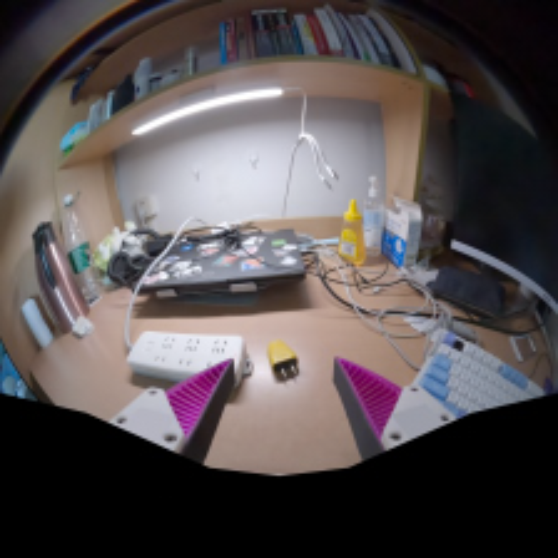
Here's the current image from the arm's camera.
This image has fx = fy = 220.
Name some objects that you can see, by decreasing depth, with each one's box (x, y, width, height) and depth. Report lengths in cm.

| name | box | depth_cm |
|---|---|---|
| clear plastic bottle | [364, 177, 20, 80] | 48.9 |
| yellow glue bottle | [339, 199, 27, 68] | 47.5 |
| blue and white box | [381, 197, 40, 70] | 44.0 |
| black laptop with stickers | [142, 229, 164, 67] | 41.5 |
| yellow plug adapter | [267, 339, 32, 40] | 27.6 |
| white power strip | [127, 331, 125, 55] | 25.7 |

